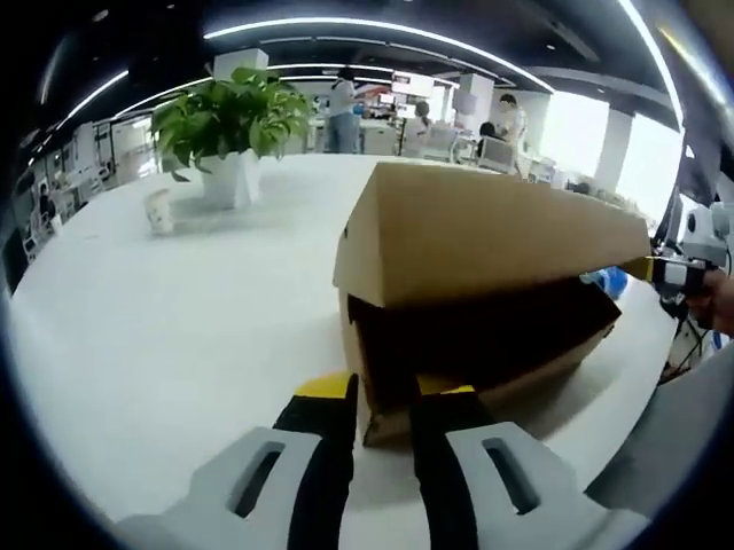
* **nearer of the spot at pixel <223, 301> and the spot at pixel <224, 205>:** The spot at pixel <223, 301>.
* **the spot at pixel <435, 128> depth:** 243 centimeters.
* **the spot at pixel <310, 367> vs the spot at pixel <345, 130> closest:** The spot at pixel <310, 367>.
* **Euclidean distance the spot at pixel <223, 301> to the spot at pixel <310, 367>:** 14 centimeters.
